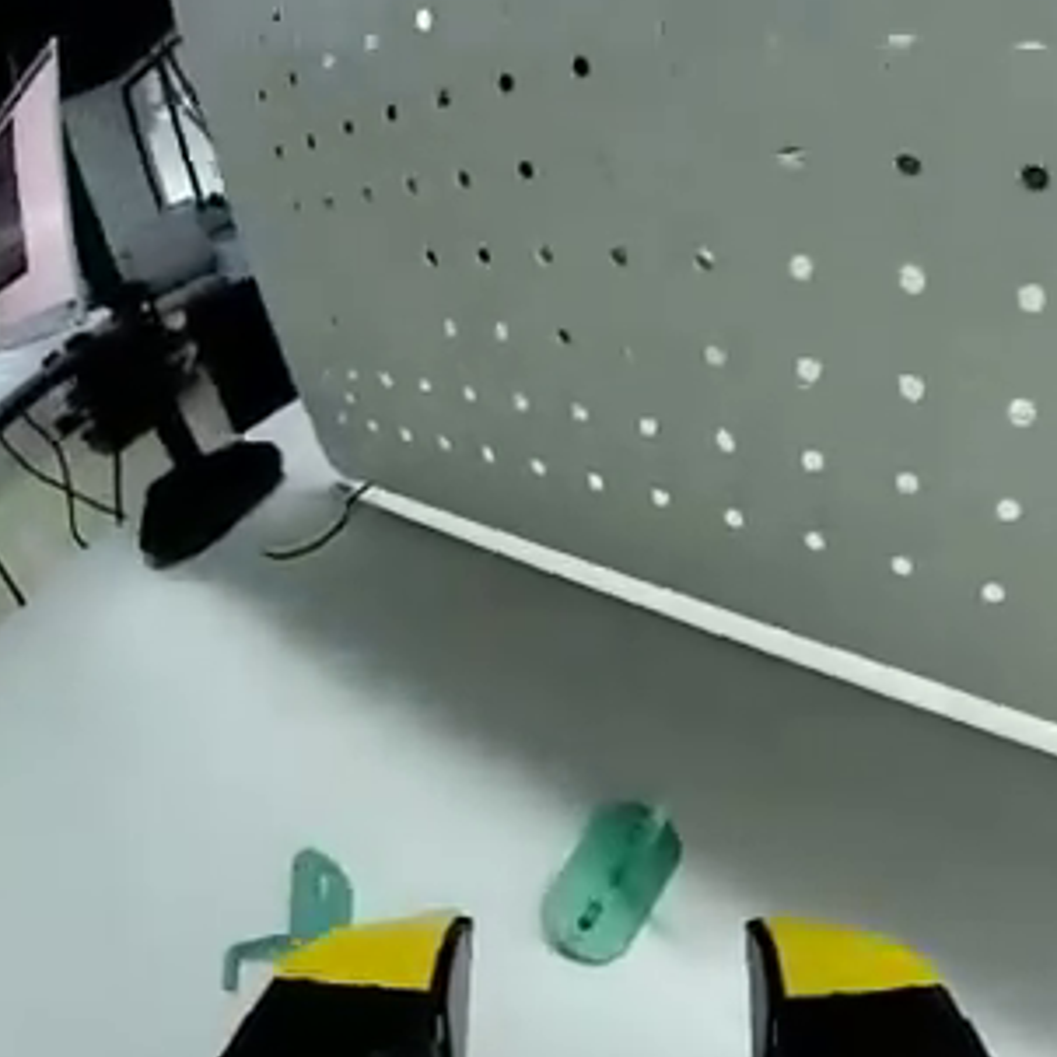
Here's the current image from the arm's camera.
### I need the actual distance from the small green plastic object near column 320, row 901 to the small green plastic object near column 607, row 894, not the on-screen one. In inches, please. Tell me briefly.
Around 3.0 inches, point to point.

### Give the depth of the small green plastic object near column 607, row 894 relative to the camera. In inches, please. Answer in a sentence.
The camera is 6.9 inches from the small green plastic object near column 607, row 894.

